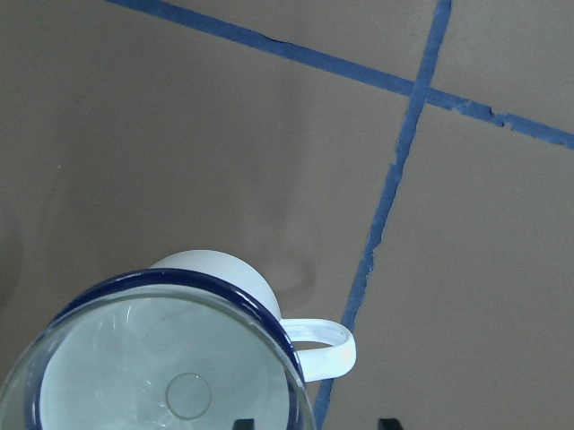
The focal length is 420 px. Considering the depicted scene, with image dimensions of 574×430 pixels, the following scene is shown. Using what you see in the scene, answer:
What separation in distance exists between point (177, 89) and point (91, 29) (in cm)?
6.0

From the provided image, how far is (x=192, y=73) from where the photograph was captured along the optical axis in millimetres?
250

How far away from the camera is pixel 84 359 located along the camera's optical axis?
16.8 cm

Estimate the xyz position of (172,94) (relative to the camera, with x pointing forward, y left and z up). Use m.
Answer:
(0.250, 0.069, 0.074)

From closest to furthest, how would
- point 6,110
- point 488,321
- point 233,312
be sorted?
1. point 233,312
2. point 6,110
3. point 488,321

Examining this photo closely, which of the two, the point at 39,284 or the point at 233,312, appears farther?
the point at 39,284

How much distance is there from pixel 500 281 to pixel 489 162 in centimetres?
7.7

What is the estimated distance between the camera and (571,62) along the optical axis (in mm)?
259

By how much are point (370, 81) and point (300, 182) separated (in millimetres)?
76

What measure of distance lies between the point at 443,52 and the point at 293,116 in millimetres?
100

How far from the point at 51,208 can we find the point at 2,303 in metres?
0.067

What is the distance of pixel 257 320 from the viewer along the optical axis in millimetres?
167

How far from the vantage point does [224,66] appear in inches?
9.86

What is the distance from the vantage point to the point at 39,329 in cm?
25.6

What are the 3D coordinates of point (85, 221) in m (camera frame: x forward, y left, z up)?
(0.253, 0.123, -0.003)

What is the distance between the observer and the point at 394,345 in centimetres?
26.9

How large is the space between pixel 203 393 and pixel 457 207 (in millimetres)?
186

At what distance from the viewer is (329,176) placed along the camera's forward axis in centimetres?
25.8

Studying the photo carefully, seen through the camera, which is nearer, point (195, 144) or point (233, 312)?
point (233, 312)

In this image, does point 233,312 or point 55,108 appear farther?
point 55,108

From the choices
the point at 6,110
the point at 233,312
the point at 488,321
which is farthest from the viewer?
the point at 488,321

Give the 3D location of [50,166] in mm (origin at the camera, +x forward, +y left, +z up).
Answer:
(250, 142, 30)

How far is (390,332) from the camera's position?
268 mm
